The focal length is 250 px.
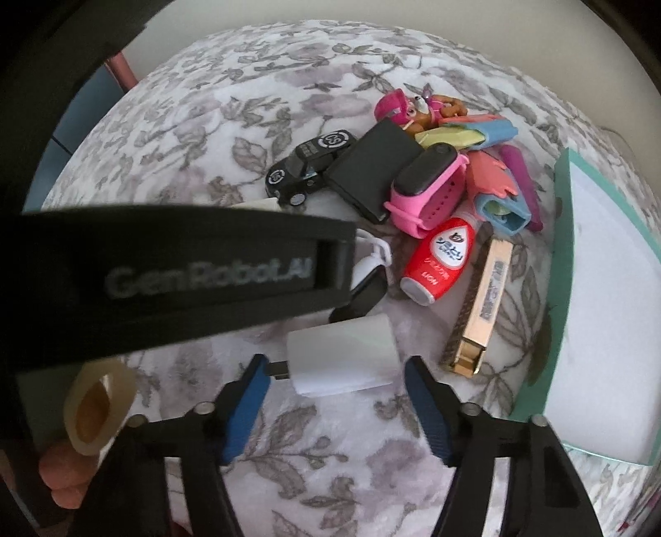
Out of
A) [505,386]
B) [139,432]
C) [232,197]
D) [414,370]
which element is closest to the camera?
[139,432]

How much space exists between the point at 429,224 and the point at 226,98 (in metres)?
0.255

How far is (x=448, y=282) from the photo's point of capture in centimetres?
12.2

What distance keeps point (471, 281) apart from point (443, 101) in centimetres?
15.3

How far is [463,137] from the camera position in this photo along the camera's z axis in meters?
0.125

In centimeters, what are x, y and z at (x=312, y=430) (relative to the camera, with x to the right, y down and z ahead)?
(-1.2, 7.6, 12.4)

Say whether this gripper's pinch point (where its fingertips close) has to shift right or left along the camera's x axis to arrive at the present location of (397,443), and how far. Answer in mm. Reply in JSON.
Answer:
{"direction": "right", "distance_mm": 33}

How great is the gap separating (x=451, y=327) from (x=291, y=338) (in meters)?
0.089

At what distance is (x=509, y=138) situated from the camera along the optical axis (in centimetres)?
13.9

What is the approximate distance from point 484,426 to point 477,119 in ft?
0.634

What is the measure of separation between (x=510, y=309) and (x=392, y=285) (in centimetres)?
7.8

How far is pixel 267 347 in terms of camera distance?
0.453 ft

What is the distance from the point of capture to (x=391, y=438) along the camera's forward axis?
11.9 centimetres

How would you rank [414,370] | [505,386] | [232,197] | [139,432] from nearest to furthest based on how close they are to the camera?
1. [139,432]
2. [414,370]
3. [505,386]
4. [232,197]

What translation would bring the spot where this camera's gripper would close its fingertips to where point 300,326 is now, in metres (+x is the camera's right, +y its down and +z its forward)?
(-0.020, -0.017, 0.011)

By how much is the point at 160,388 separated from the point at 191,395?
2.9cm

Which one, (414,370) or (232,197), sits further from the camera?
(232,197)

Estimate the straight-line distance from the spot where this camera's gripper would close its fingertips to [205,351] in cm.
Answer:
8.1

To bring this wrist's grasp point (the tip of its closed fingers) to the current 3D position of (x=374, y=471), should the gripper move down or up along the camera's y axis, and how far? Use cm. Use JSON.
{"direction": "down", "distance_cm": 6.3}

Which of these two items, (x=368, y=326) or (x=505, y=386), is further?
(x=505, y=386)

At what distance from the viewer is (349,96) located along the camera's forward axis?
190 mm

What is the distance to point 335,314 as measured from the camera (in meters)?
0.118

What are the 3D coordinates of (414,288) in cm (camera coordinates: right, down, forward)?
(4.0, -0.1, 12.5)

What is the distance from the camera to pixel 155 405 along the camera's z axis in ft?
0.434

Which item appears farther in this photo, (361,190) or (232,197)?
(232,197)

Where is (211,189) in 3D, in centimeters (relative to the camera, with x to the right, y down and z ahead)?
(-9.7, -8.0, 17.2)

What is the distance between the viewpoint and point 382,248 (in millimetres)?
121
